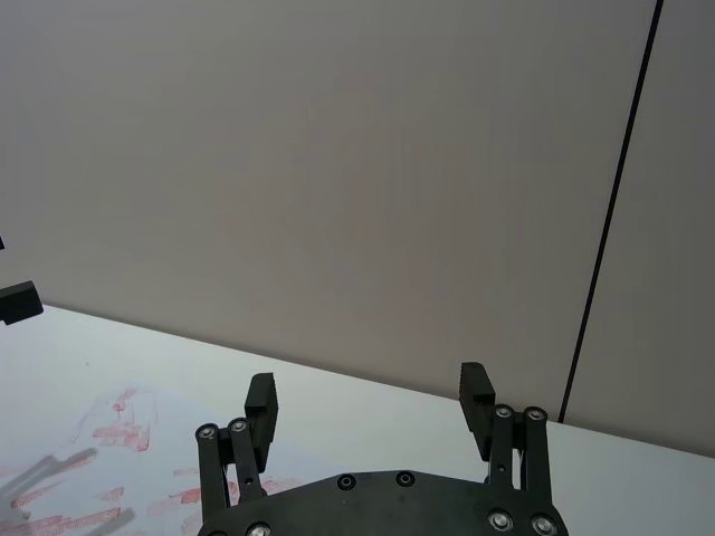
**Question:** Would you say point column 420, row 312 sits under 10 inches away from the camera?
A. No
B. Yes
**Answer:** A.

**Question:** What is the depth value of point column 263, row 67?
A. 17.7 inches
B. 38.3 inches
**Answer:** A.

**Question:** Let me know the depth of point column 110, row 60.
A. 7.6 inches
B. 19.0 inches
C. 4.8 inches
D. 12.0 inches
**Answer:** B.

